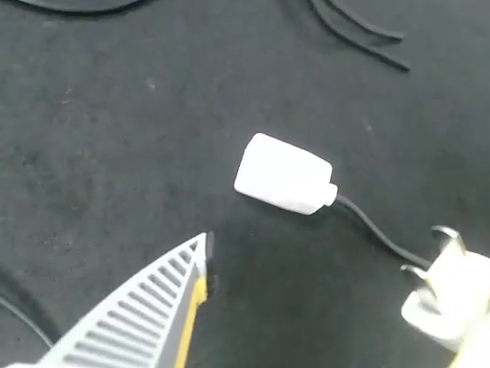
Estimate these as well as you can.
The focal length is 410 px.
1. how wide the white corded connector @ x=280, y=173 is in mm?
33 mm
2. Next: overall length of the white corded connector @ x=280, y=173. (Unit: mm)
57 mm
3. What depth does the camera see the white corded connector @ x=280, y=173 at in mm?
222 mm
